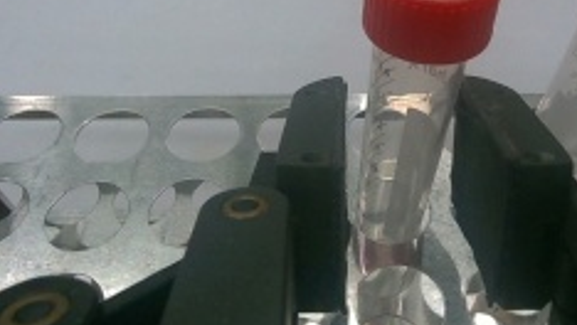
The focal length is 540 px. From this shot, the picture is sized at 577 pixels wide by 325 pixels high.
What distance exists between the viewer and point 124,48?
0.277 metres

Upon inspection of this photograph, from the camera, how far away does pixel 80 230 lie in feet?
0.421

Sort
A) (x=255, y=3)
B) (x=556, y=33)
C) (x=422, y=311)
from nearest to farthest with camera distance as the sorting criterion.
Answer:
1. (x=422, y=311)
2. (x=556, y=33)
3. (x=255, y=3)

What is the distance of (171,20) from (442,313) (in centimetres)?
23.5

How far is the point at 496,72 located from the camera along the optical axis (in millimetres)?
247

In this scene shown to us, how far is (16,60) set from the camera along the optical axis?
27.7cm

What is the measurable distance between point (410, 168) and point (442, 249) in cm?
2.3

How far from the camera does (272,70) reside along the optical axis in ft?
0.855

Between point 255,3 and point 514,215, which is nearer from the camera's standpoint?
point 514,215

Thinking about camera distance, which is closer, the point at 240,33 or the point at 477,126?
the point at 477,126

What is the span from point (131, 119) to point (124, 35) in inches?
5.82

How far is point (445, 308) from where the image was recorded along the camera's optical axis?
3.87 inches

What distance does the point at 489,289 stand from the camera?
84mm

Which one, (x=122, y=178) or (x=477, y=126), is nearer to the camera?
(x=477, y=126)

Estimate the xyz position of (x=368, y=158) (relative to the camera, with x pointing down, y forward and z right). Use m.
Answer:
(-0.001, 0.098, 0.015)

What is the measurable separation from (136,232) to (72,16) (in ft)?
0.690

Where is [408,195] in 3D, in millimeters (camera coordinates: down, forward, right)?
(6, 100, 23)

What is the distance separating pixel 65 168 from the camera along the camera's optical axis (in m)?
0.139

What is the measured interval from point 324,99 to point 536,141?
0.037m

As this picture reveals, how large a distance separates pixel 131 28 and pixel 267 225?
0.243m

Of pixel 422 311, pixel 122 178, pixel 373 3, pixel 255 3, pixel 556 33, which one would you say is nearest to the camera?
pixel 373 3

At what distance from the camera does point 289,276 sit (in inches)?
2.54

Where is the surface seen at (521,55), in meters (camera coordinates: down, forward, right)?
(-0.054, 0.254, 0.117)
